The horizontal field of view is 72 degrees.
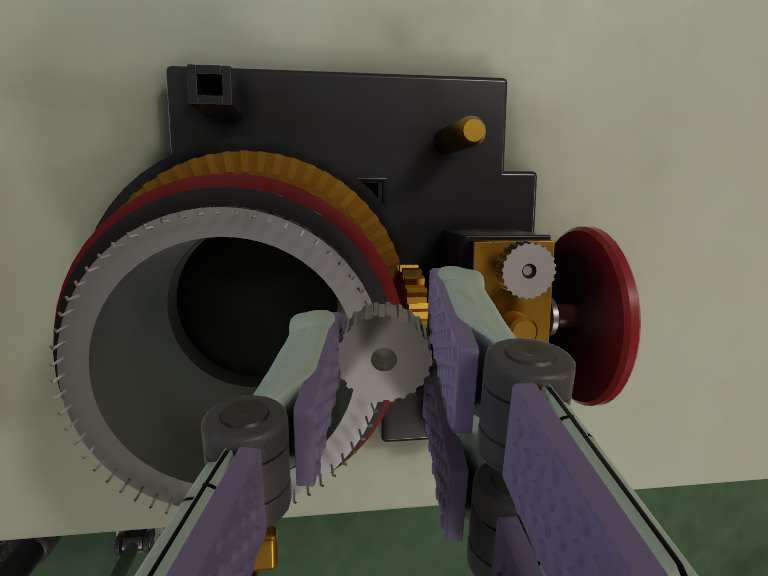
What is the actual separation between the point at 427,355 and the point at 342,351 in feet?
0.07

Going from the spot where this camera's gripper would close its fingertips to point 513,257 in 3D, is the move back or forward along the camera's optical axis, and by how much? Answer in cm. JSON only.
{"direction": "forward", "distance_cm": 10.2}

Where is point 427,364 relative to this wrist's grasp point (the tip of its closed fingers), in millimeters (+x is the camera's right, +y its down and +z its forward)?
(11, -1, 8)

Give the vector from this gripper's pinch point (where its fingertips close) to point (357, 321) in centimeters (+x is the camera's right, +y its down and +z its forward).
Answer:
(-0.7, -1.3, 0.7)

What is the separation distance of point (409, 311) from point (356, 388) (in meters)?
0.03

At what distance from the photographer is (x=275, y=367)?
0.11m

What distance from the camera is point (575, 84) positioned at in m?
0.32

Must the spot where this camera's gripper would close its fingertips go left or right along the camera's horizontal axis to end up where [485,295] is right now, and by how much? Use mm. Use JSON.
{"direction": "right", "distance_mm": 23}

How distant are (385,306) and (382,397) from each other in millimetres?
24

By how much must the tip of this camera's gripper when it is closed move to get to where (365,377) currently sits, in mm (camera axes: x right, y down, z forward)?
(-5, 2, 10)

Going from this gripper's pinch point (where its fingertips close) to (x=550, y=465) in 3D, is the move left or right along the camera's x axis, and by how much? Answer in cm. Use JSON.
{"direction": "right", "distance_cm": 2.1}

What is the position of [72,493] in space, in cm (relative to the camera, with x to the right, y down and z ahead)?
(-18.4, 12.2, 31.3)

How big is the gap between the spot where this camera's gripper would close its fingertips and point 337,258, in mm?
68

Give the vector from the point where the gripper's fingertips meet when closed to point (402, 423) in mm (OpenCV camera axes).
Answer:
(11, 59, 186)

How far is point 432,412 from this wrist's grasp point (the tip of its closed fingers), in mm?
15

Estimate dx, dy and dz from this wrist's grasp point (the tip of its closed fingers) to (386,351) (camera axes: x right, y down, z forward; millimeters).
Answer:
(1, -3, 20)

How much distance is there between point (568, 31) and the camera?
309 mm

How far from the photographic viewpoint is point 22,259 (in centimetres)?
28.8

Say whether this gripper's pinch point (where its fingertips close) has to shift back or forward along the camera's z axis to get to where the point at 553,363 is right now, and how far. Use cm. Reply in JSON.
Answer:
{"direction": "back", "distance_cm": 4.2}

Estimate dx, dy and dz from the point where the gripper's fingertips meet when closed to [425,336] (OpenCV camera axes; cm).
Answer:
(1.1, -0.9, 0.8)
